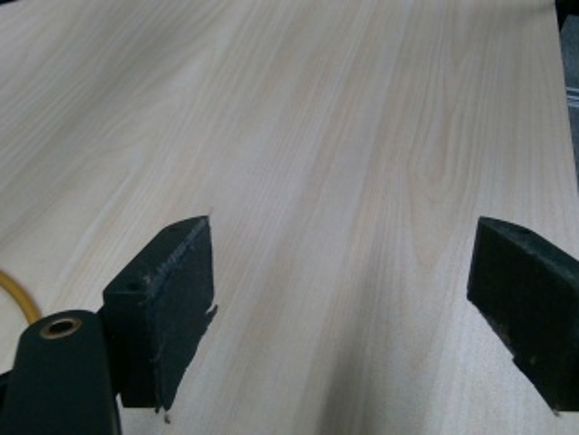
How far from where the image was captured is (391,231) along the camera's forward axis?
185mm

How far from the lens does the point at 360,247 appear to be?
181 mm

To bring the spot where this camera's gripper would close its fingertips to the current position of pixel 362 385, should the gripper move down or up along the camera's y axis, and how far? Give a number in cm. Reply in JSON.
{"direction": "down", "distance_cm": 5.6}

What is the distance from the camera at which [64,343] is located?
0.065 m

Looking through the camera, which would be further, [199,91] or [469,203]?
[199,91]

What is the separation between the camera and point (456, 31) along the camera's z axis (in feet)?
0.905

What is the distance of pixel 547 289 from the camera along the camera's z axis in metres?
0.071

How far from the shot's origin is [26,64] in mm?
280

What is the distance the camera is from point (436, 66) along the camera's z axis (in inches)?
10.02

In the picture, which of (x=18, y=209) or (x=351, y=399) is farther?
(x=18, y=209)

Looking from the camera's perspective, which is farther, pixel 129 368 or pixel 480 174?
pixel 480 174

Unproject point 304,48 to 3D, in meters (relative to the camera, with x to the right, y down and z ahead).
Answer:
(0.011, -0.118, 0.273)

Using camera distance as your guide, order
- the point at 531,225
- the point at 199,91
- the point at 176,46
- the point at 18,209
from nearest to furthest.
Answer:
the point at 531,225, the point at 18,209, the point at 199,91, the point at 176,46

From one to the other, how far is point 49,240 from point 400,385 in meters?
0.173

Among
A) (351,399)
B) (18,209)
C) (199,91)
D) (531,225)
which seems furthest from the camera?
(199,91)

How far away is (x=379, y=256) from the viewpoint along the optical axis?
178 mm

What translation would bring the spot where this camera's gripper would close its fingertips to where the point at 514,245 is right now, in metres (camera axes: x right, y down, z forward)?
(0.033, -0.002, -0.032)

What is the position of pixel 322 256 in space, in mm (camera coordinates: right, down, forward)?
(16, 18, 179)

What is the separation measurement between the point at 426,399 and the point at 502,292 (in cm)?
7.6

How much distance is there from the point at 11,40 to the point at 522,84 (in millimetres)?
359

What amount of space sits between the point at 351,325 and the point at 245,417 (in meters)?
0.053

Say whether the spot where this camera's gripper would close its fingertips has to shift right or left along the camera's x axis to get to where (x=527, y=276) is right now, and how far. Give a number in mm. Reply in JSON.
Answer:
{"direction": "right", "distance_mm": 33}

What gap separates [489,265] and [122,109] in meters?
0.230

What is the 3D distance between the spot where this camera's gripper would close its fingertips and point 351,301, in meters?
0.061

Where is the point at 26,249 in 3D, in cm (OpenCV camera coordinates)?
(-12.5, 1.5, 19.2)

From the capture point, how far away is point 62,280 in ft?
0.593

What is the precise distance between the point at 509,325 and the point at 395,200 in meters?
0.117
